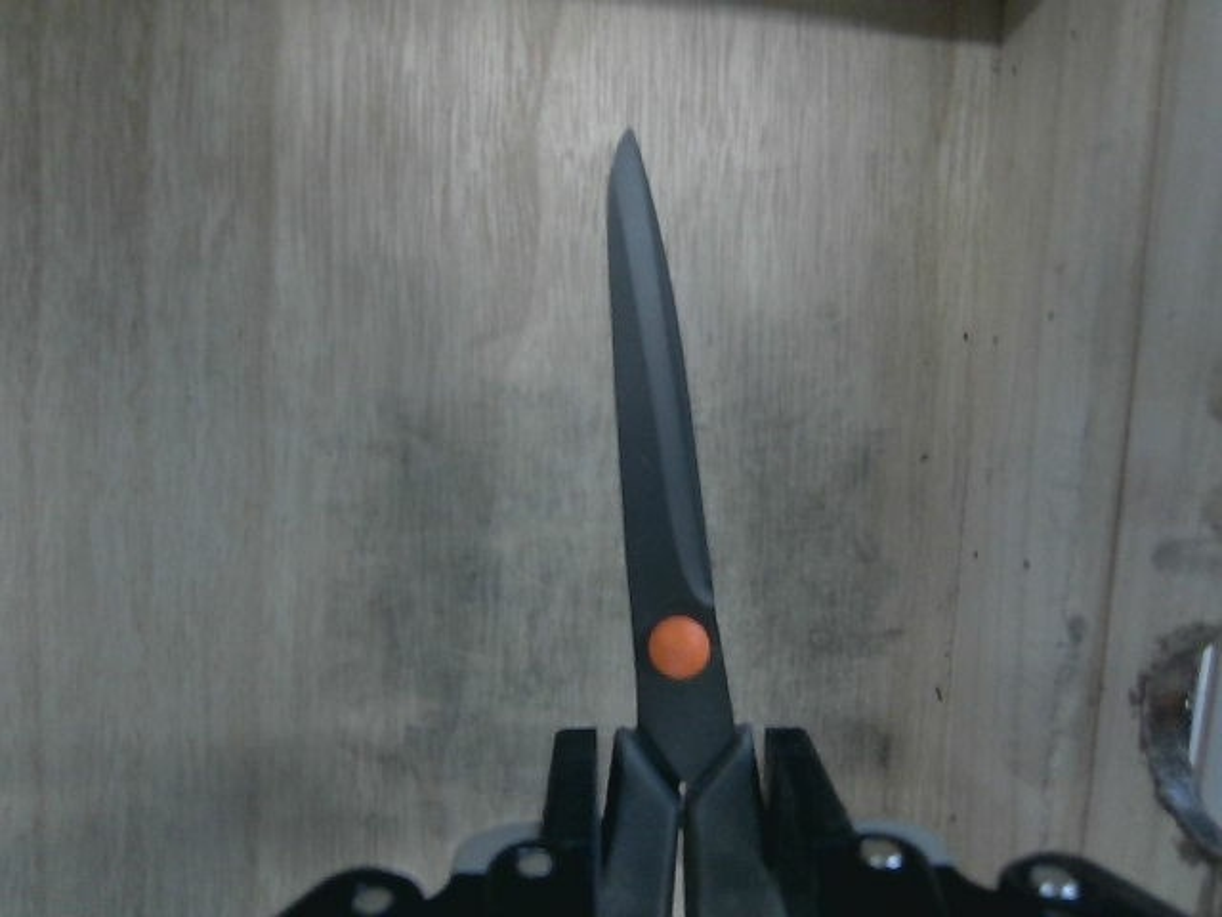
To grasp the orange pivot, what opening width is needed?
Answer:
0.4 inches
Say the depth of the orange pivot.
Answer:
5.6 inches
